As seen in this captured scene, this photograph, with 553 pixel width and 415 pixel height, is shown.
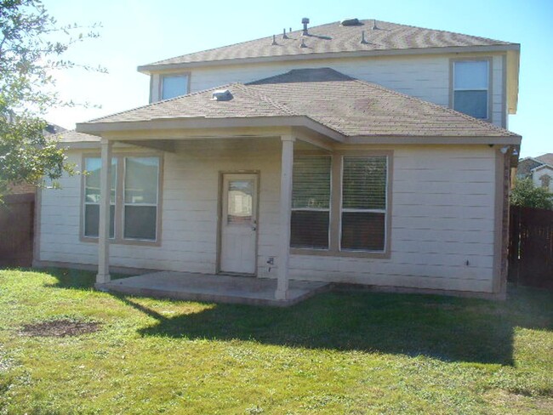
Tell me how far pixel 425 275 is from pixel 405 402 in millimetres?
5718

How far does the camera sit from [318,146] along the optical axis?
10.1 m

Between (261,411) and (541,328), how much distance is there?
499 cm

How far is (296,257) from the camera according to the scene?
11.1 metres

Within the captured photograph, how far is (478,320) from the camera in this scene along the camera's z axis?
26.6 feet

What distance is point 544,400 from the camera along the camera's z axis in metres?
5.06

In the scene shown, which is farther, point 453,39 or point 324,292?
point 453,39

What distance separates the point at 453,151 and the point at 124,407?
753 cm

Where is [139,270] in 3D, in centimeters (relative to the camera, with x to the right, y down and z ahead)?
(-300, 137, 1236)

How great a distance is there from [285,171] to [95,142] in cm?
569

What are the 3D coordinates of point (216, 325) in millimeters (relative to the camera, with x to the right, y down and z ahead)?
(-808, 1587, 7578)

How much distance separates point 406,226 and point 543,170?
47067mm

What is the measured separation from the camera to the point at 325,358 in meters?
6.11

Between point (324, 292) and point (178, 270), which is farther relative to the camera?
point (178, 270)

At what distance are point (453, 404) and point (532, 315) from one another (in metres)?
4.67

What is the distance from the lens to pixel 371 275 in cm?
1061

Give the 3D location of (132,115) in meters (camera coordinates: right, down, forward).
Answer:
(-2.58, -1.65, 10.05)

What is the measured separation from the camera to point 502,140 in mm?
9578

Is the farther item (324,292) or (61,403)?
(324,292)

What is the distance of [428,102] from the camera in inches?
491

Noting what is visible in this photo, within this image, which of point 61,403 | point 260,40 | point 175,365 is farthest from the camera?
point 260,40

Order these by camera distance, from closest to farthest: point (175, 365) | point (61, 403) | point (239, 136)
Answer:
point (61, 403)
point (175, 365)
point (239, 136)

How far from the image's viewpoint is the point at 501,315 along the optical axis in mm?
8547
